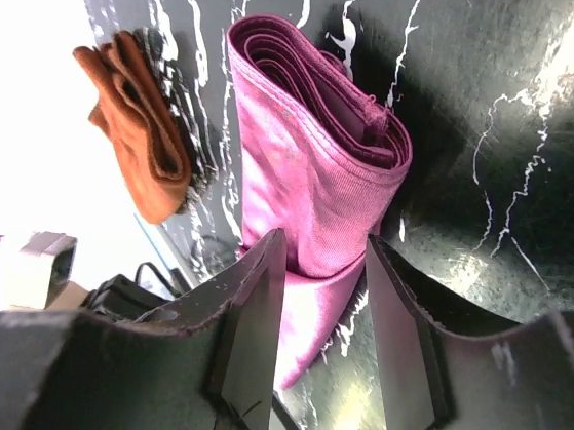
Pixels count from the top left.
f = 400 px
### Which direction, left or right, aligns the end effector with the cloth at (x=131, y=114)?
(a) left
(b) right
a

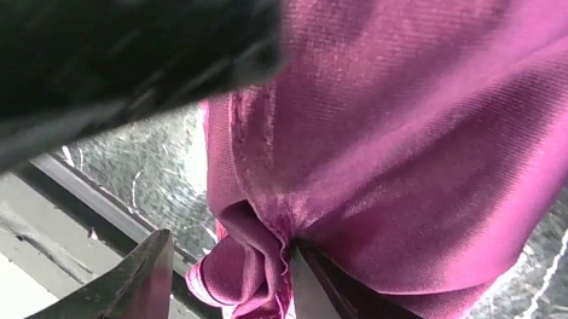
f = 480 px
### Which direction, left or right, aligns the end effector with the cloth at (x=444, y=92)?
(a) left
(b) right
b

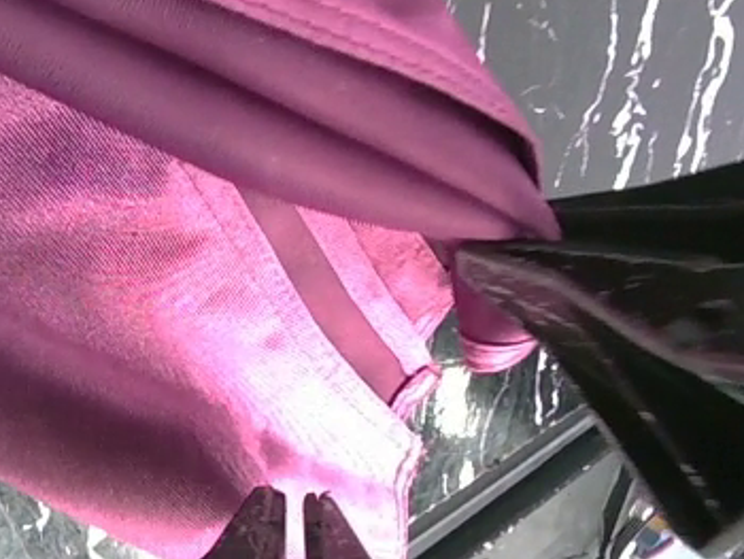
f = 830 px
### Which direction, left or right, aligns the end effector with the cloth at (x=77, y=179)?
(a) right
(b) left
b

